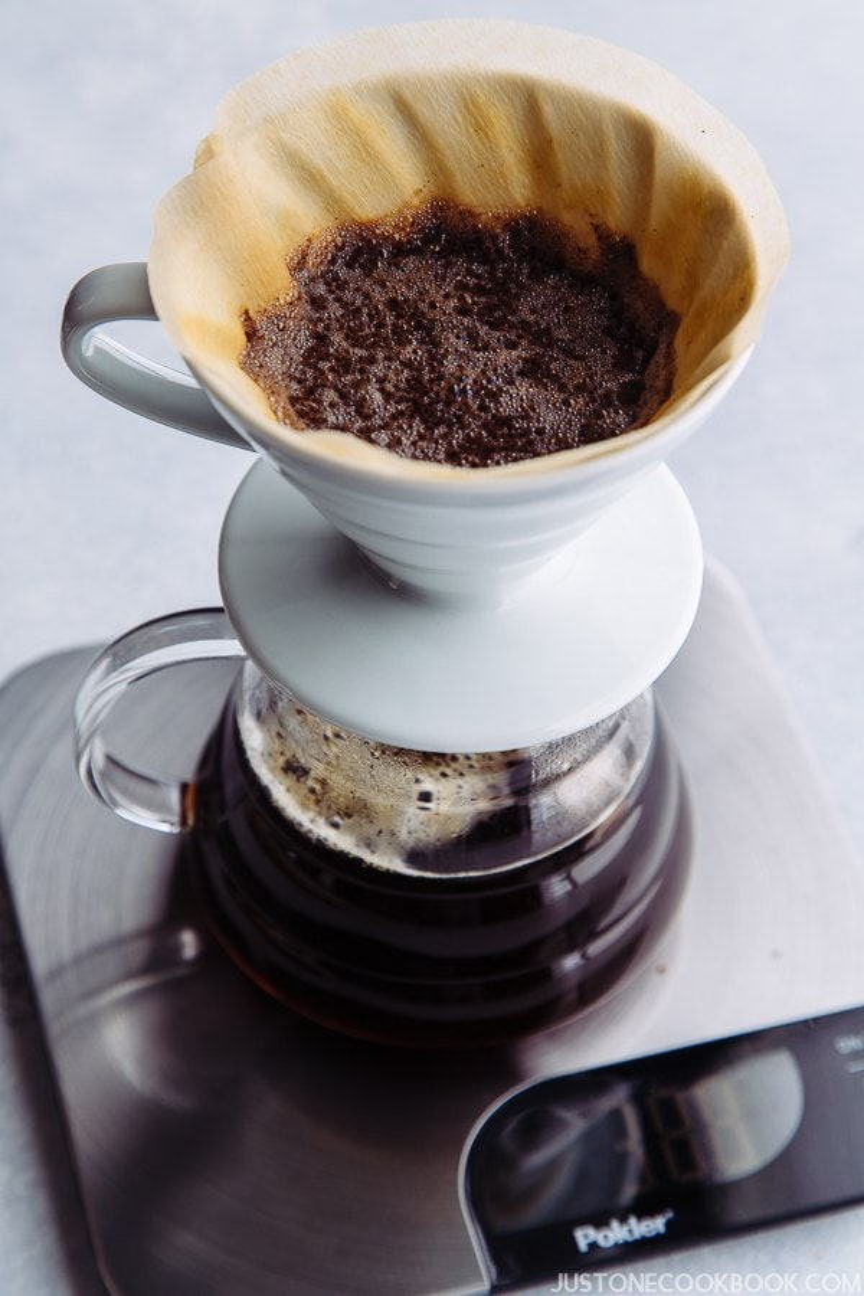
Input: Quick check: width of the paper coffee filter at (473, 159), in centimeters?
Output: 11.7 cm.
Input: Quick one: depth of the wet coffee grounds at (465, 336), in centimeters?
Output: 43.7 cm.
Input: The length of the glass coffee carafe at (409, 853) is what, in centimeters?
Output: 13.9 cm.
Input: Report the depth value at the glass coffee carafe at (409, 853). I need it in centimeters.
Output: 49.7 cm.
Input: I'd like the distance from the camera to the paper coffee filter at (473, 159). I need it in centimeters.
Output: 43.7 cm.
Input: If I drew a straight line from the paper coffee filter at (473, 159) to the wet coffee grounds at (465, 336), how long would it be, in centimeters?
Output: 3.5 cm.
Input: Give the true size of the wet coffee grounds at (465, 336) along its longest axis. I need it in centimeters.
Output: 8.4 cm.
